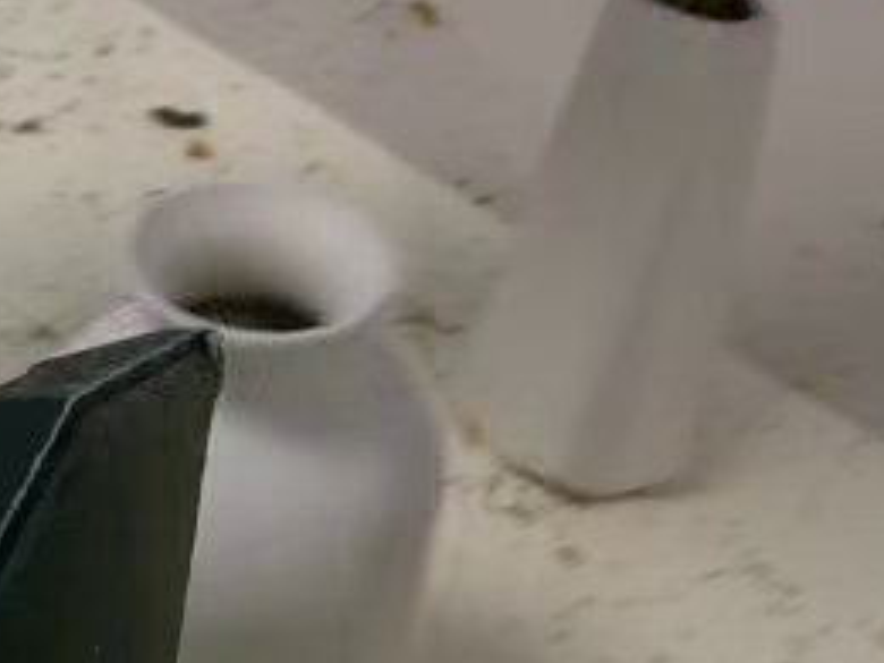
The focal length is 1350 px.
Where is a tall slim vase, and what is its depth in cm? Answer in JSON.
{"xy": [600, 331], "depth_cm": 36.2}
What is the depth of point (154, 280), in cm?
22.8
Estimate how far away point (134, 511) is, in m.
0.083
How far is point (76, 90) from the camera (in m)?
0.527
